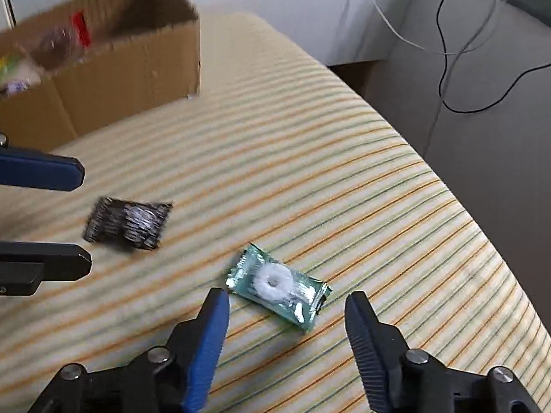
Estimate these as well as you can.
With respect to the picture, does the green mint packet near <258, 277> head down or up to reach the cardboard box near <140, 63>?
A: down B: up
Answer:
B
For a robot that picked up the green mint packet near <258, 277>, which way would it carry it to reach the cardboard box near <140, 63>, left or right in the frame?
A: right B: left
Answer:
B
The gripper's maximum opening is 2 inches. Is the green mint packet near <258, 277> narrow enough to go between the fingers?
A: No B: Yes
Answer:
B
